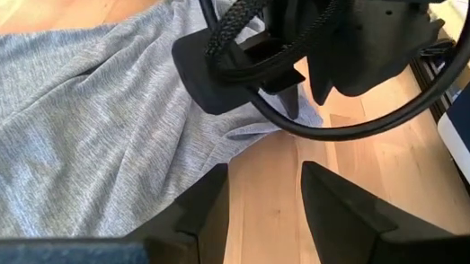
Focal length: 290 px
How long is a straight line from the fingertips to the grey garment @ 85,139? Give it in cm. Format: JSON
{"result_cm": 19.9}
